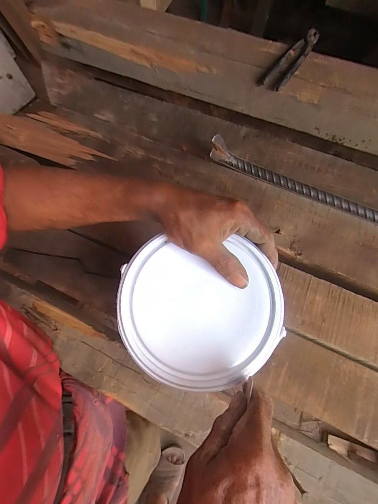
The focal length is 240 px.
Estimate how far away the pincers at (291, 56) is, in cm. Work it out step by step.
Endpoints: (264, 88), (319, 33)
Physical size ~ 16.4 cm
Size in the image = sqrt((319 - 264)**2 + (88 - 33)**2) = 78 px
Distance from the camera = focal length * physical size / size in the image = 240 * 16.4 / 78 = 50.5 cm
